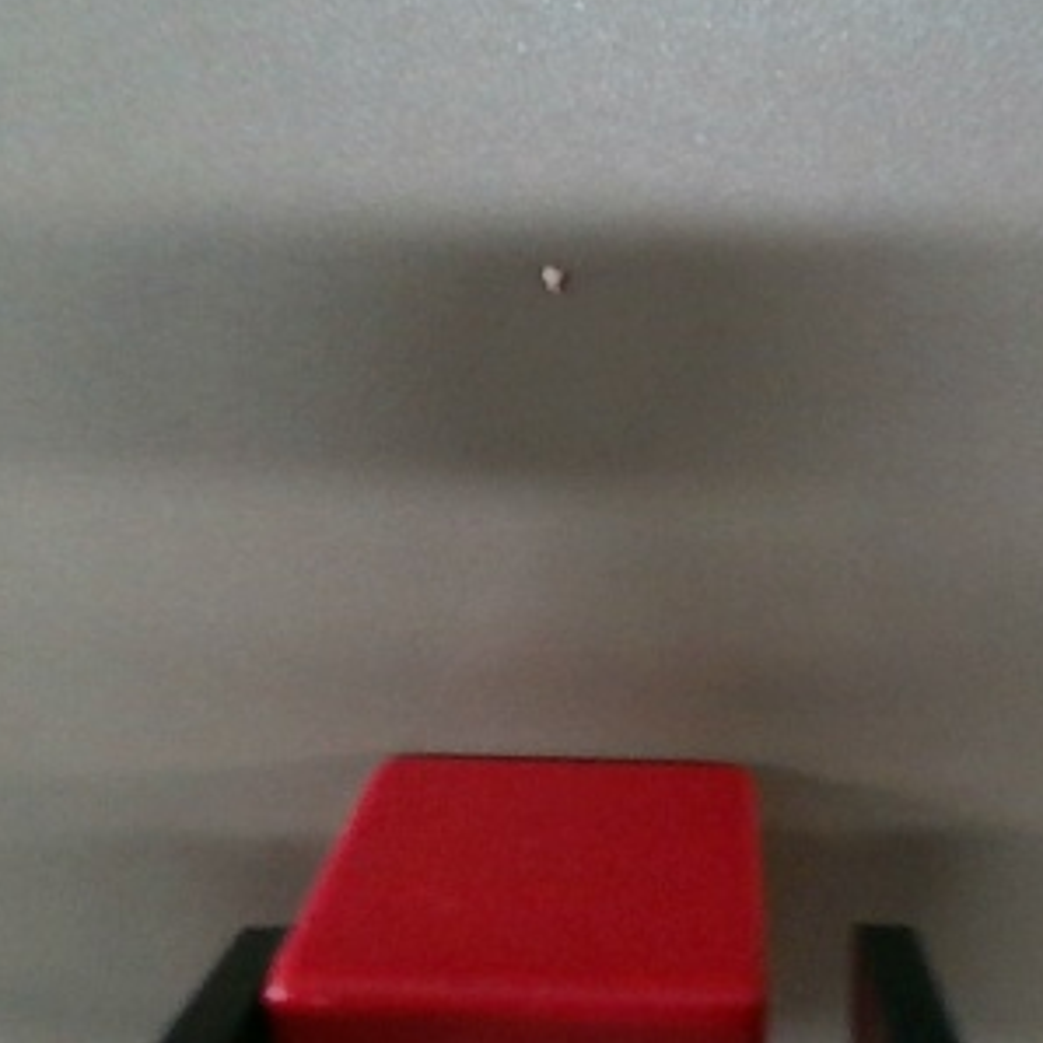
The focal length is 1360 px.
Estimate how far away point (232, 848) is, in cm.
18.1
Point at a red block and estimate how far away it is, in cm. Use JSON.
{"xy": [523, 967], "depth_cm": 13.8}
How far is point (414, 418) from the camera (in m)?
0.17
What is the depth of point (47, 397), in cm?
16.5
